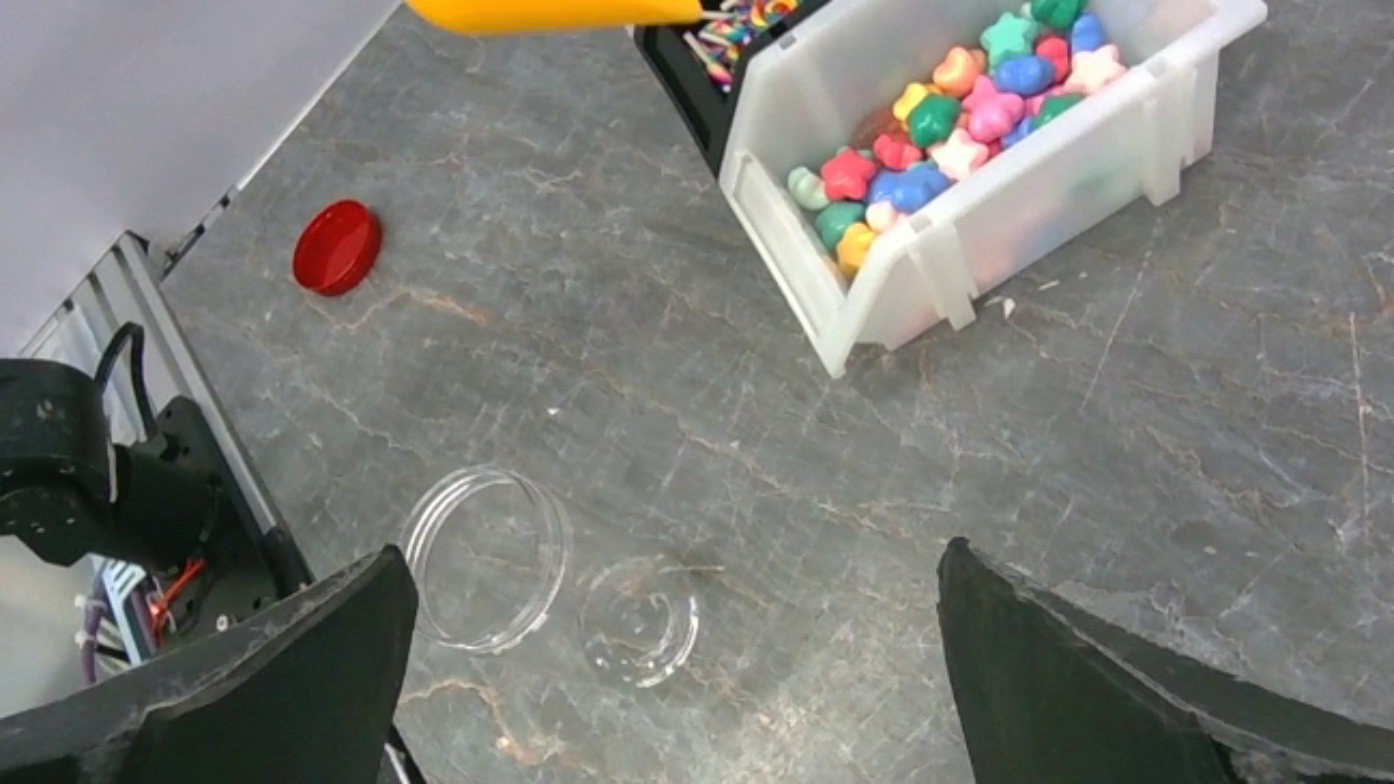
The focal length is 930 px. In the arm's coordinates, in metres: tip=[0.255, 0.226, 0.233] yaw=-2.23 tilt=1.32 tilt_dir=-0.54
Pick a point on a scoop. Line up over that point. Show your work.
Scoop: at (531, 3)
Spot straight below the gripper: (945, 730)
Error right in the picture ≈ -0.079 m
Error up in the picture ≈ 0.225 m
Picture right, in the arm's axes = (cos(yaw), sin(yaw)) = (cos(-2.23), sin(-2.23)) = (-0.612, -0.790)
Picture up, in the arm's axes = (-sin(yaw), cos(yaw)) = (0.790, -0.612)
Move = error right · picture right + error up · picture up = -0.079 · (-0.612, -0.790) + 0.225 · (0.790, -0.612) = (0.226, -0.075) m
Target = tip + move = (0.255, 0.226) + (0.226, -0.075) = (0.481, 0.151) m
Length of the move = √(0.226² + (-0.075)²) = 0.238 m
Lined up before the move (within 0.02 m)? 0.238 ≥ 0.02, so no
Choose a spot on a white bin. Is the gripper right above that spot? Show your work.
White bin: at (1107, 157)
Spot straight below the gripper: (945, 730)
Error right in the picture ≈ 0.089 m
Error up in the picture ≈ 0.185 m
Picture right, in the arm's axes = (cos(yaw), sin(yaw)) = (cos(-2.23), sin(-2.23)) = (-0.612, -0.790)
Picture up, in the arm's axes = (-sin(yaw), cos(yaw)) = (0.790, -0.612)
Move = error right · picture right + error up · picture up = 0.089 · (-0.612, -0.790) + 0.185 · (0.790, -0.612) = (0.092, -0.184) m
Target = tip + move = (0.255, 0.226) + (0.092, -0.184) = (0.347, 0.042) m
Length of the move = √(0.092² + (-0.184)²) = 0.206 m
Lined up (within 0.02 m)? 0.206 ≥ 0.02, so no
